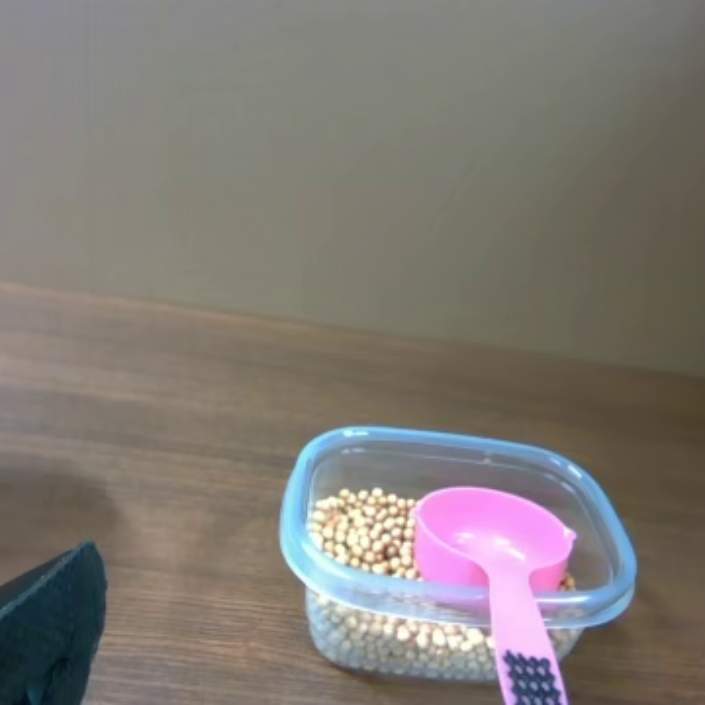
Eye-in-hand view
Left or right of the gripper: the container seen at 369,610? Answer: left
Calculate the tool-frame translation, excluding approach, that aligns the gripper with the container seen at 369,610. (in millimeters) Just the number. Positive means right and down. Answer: (-17, 123)
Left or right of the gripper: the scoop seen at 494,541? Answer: right
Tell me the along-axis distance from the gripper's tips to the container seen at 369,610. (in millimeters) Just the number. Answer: 111
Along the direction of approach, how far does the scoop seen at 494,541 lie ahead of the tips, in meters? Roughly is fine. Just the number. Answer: 0.19
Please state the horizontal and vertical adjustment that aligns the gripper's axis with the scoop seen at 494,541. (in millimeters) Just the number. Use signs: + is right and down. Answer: (41, 155)
